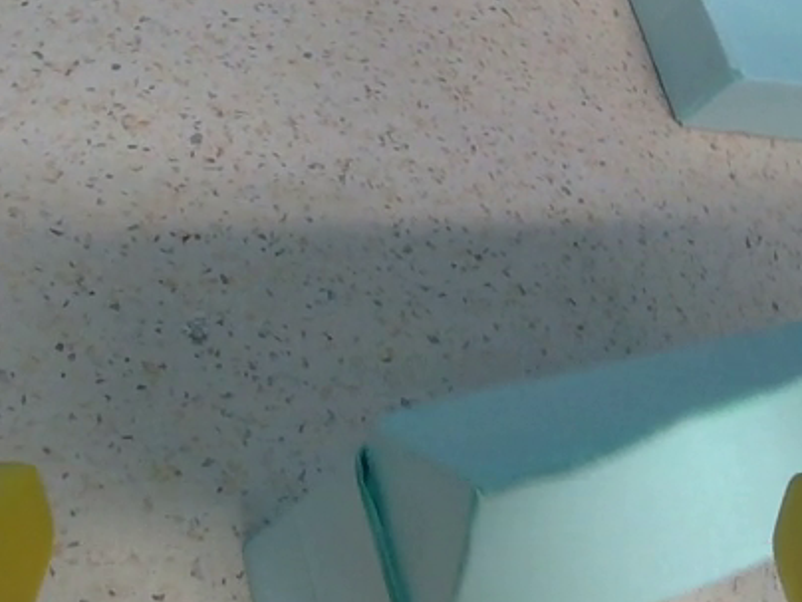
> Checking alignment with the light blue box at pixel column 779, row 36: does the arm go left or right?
right
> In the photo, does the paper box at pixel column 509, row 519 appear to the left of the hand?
No.
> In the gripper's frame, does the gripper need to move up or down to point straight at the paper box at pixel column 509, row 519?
down
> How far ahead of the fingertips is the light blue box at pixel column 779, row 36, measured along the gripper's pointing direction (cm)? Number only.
30.7
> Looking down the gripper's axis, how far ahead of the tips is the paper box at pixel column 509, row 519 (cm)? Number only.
2.3
